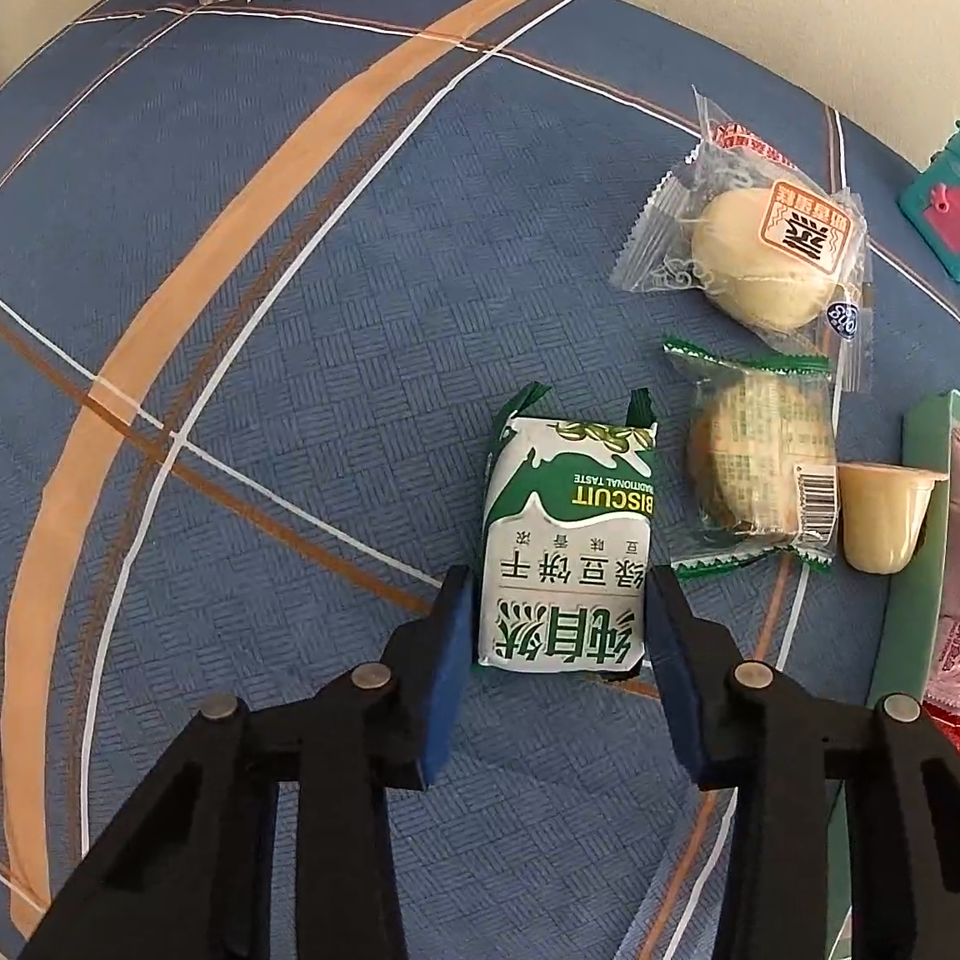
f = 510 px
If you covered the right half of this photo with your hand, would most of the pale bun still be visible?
no
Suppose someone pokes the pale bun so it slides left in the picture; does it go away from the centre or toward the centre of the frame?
toward the centre
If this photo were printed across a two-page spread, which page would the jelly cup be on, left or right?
right
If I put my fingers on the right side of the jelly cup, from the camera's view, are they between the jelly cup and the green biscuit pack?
no
